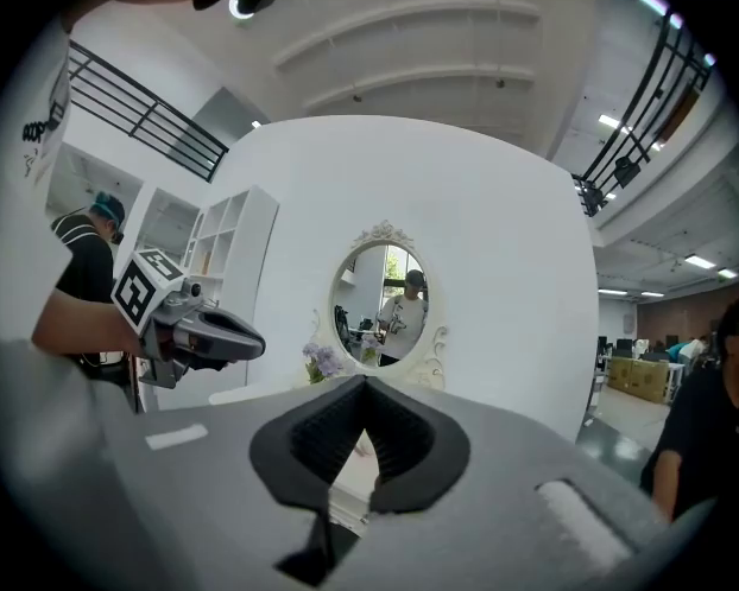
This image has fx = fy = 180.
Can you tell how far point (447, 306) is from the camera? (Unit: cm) The camera is 69 centimeters from point (447, 306).
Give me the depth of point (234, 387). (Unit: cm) Around 100 centimeters.
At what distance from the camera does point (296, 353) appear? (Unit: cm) Close to 92 centimeters.
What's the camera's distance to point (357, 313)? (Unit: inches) It's 34 inches away.
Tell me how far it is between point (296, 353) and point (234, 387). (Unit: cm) I'd say 64 centimeters.
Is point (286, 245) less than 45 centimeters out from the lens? no
